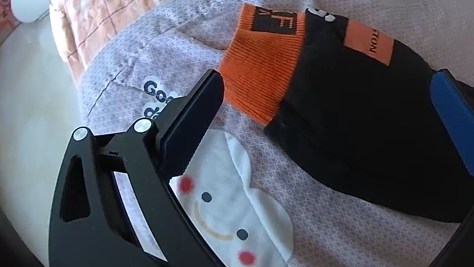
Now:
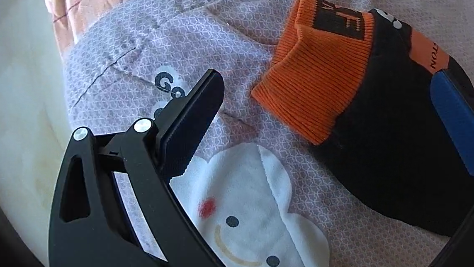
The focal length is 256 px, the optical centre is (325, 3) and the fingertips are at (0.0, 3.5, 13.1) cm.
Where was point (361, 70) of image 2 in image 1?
[293, 60]
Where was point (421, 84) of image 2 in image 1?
[358, 67]
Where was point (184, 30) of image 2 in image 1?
[161, 47]
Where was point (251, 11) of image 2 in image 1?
[210, 26]
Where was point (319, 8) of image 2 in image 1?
[256, 14]
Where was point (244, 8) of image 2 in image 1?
[205, 25]
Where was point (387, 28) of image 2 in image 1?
[317, 22]
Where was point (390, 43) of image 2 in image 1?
[322, 34]
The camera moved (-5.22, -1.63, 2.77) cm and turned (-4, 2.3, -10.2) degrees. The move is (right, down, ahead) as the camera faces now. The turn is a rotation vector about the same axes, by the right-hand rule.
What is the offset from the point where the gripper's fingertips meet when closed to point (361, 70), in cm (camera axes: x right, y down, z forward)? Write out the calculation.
In image 1: (293, 60)
Lens distortion: small
Corrected for the turn = (293, 60) rotated by (4, -2.3, 10.2) degrees = (275, 34)
Disparity in x = 275 − 361 = -86 px
Pixels from centre = 275 − 325 = -50 px
Depth = (focal length × move right − pixels from centre × move ahead) / disparity = (256 × (-5.22) − (-50) × 2.77) / (-86) = (-1336.32 − (-138.5)) / (-86) = -1197.82 / (-86) = 13.9 cm
Right of the camera = (x − centre x) × depth / focal length = (361 − 325) × 13.9 / 256 = 2.0 cm
Down from the camera = (y − centre y) × depth / focal length = (70 − 3) × 13.9 / 256 = 3.6 cm
From the fingertips = (right, down, depth) − fingertips = (2.0, 3.6, 13.9) − (0.0, 3.5, 13.1) = (2.0, 0.1, 0.8) cm
If I closed now, would that point be between the fingertips? maybe
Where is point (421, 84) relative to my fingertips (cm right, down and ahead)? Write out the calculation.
In image 1: (358, 67)
Lens distortion: too large to triangulate
Depth by eye ≈ 14.8 cm
Right of the camera ≈ 6.1 cm
Down from the camera ≈ 5.2 cm
From the fingertips = (right, down, depth) − fingertips = (6.1, 5.2, 14.8) − (0.0, 3.5, 13.1) = (6.1, 1.7, 1.7) cm
If I closed now, would that point be between the fingertips? no
